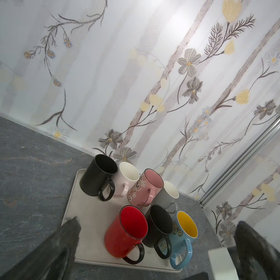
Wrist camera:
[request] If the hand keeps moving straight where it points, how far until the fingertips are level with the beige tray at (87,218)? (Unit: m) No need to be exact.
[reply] Approx. 0.23 m
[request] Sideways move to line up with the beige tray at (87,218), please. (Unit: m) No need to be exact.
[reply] Left 0.18 m
